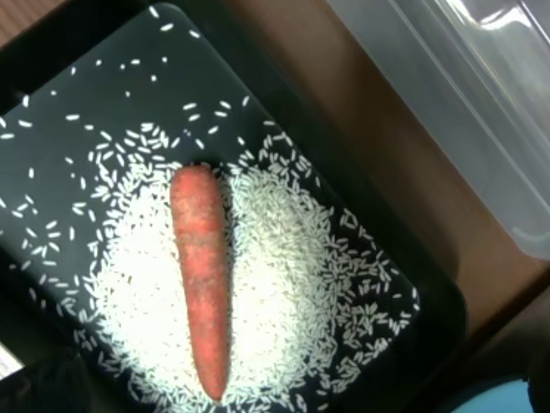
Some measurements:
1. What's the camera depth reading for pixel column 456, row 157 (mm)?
298 millimeters
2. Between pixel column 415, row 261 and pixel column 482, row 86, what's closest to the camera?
Pixel column 482, row 86
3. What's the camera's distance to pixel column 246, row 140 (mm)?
285 millimeters
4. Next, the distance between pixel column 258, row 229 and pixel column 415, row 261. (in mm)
98 millimeters
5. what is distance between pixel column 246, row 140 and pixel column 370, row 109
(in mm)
82 millimeters
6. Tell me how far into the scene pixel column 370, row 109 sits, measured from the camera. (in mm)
301 millimeters
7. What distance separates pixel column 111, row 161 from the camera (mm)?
273 millimeters
